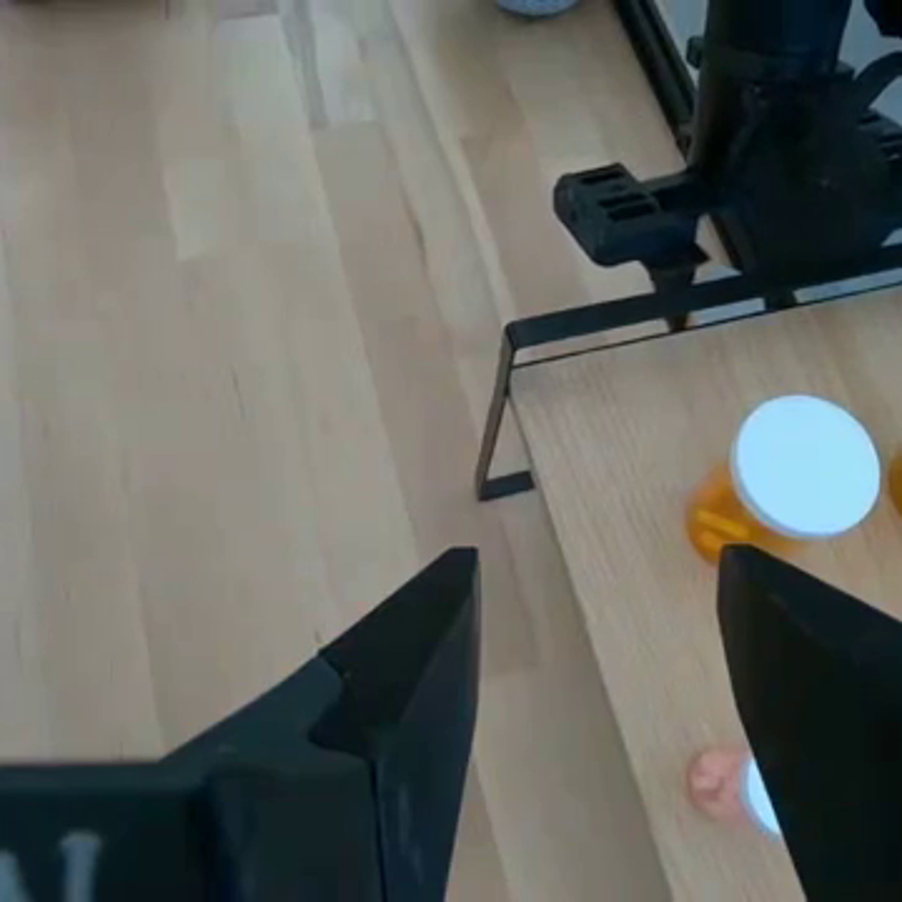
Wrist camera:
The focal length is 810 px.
In the camera's view, shifting the gripper which way, left or right, would narrow the sideways gap to the white cap at 803,459?
=> Right.
If this photo were rotated a quarter turn clockwise, which part would the white cap at 803,459 end up in, top or bottom?
=> Bottom.
